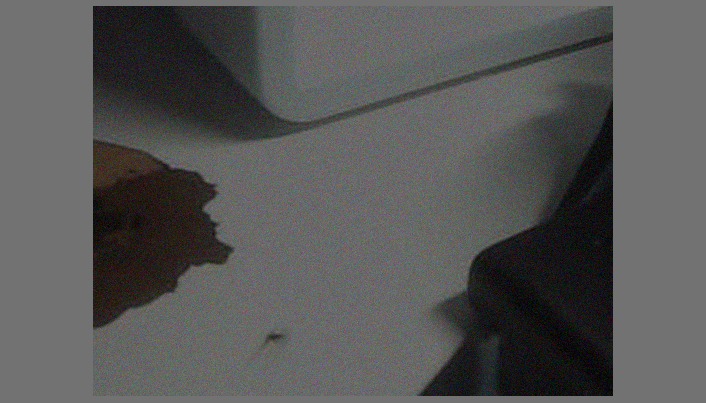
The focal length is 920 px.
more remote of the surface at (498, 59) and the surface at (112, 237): The surface at (498, 59).
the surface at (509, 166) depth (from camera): 28.2 centimeters.
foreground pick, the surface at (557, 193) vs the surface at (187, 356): The surface at (187, 356).
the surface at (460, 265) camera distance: 24.5 centimeters.
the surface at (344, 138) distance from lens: 29.1 centimeters.
